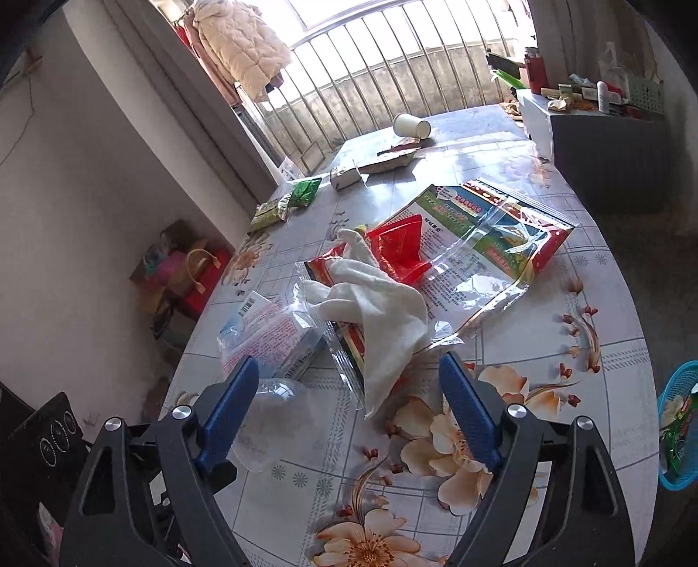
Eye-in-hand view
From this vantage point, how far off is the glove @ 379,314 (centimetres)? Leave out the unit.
19.6
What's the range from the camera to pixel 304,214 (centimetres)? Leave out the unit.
46.5
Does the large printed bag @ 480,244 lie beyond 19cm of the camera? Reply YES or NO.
YES
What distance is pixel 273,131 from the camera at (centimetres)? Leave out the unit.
196.9
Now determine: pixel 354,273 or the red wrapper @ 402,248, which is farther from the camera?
red wrapper @ 402,248
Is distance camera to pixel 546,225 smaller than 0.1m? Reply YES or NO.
NO
